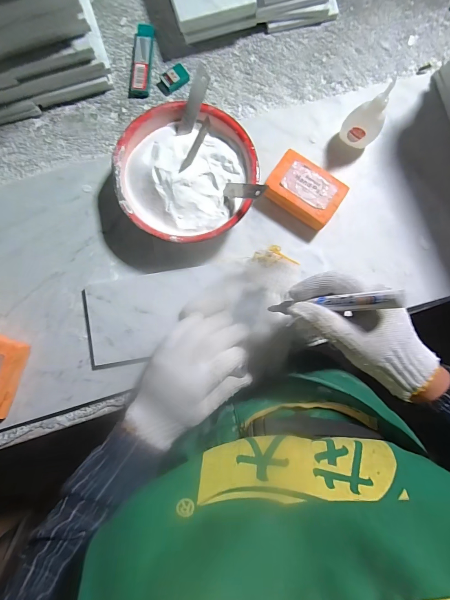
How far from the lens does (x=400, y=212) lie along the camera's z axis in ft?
1.365

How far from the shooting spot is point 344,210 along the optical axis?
1.361 feet

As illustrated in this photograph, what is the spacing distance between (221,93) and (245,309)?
12.05 inches

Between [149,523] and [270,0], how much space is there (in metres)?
0.590

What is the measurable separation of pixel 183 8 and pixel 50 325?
1.425ft

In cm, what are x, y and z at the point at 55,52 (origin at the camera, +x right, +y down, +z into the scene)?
(-20.5, -30.0, 38.0)

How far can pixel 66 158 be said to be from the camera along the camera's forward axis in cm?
42.5

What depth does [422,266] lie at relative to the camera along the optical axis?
1.354 feet

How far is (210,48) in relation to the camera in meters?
0.446

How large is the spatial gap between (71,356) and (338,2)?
61.1 centimetres

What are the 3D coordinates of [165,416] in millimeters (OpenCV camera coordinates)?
(-63, 125, 335)

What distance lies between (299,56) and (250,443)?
1.660 feet

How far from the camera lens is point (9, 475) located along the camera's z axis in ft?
3.840

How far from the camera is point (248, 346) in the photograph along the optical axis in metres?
0.375

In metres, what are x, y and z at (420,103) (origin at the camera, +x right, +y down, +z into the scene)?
(0.271, -0.272, 0.432)

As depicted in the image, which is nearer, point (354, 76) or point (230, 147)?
point (230, 147)

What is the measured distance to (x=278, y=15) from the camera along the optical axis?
0.424 metres

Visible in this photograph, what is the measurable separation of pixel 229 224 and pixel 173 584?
312mm

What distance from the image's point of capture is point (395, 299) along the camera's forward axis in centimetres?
23.9

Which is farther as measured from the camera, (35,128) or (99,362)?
(35,128)
